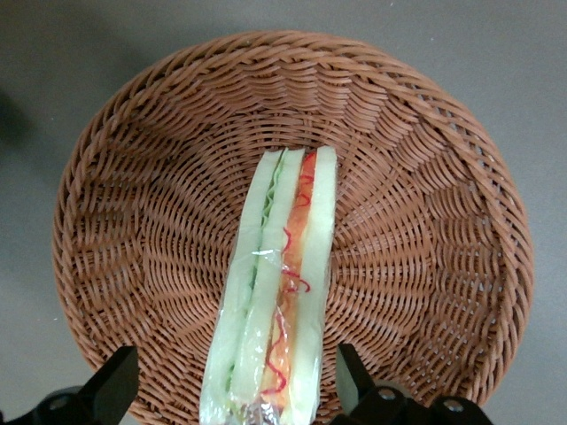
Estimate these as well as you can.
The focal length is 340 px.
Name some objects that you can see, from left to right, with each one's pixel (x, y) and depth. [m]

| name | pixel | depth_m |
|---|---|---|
| wrapped sandwich | [263, 366] | 0.145 |
| brown wicker basket | [431, 282] | 0.240 |

